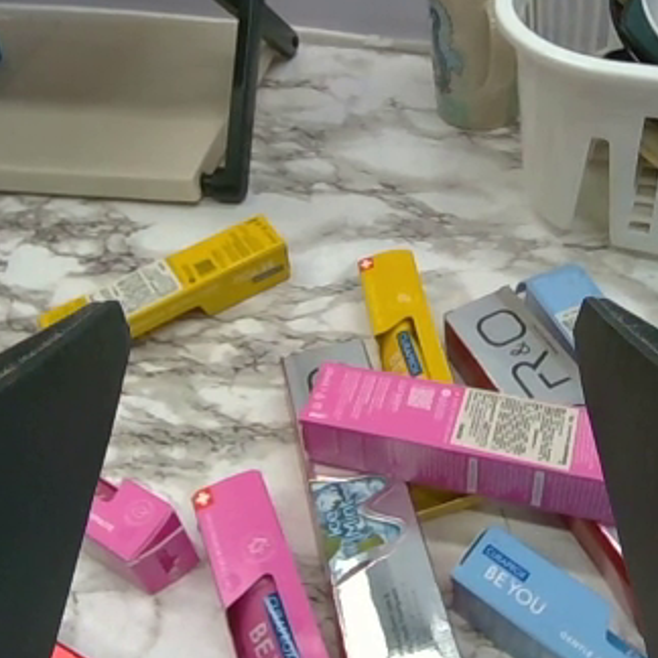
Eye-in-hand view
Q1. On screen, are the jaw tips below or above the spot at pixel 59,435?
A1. above

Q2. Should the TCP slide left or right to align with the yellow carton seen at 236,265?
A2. left

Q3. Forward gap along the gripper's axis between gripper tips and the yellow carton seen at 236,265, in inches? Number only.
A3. 9.0

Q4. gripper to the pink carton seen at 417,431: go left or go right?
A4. right

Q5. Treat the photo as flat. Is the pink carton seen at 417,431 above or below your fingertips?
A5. below

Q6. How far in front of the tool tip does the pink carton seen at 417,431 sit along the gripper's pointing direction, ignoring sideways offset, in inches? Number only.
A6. 3.2

